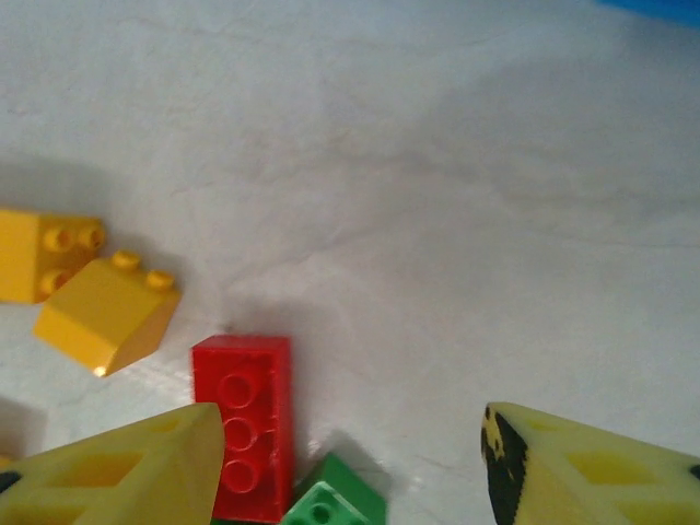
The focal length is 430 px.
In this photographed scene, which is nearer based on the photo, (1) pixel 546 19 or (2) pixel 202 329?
(1) pixel 546 19

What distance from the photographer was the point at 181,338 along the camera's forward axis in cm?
17.6

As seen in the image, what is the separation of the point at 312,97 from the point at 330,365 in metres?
0.102

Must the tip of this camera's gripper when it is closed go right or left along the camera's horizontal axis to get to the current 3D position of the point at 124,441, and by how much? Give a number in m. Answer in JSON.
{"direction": "left", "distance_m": 0.039}

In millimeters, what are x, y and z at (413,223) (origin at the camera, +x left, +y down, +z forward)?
(-26, -15, 159)

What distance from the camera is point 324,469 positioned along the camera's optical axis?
0.524 ft

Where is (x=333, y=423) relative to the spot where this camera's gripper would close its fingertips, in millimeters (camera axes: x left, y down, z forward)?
(6, 29, 78)

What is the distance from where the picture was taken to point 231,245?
0.555 feet

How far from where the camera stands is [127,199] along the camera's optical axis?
17.3cm

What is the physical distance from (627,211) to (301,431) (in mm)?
147

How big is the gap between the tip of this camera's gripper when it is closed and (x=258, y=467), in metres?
0.078

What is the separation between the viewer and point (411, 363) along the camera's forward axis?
0.164 meters

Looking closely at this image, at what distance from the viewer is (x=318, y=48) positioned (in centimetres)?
15.8

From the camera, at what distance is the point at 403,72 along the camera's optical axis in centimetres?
15.5

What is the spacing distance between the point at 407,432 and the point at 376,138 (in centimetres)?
11.3

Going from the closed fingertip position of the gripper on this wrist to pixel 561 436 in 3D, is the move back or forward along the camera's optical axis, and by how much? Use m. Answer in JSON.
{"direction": "back", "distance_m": 0.020}

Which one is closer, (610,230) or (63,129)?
(610,230)

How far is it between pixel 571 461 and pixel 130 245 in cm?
16.8

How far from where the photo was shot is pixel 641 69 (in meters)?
0.145

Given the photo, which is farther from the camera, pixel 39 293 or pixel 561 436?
pixel 39 293

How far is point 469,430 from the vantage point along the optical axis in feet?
0.536

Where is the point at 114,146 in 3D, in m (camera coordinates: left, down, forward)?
(0.093, -0.048, 0.172)

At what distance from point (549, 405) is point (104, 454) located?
147 millimetres

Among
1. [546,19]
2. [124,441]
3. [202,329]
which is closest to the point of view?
[124,441]

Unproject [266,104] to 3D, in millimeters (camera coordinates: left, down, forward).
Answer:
(30, -60, 162)

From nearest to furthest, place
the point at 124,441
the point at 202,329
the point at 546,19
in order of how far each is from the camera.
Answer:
the point at 124,441 < the point at 546,19 < the point at 202,329

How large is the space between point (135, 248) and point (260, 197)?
2.26 inches
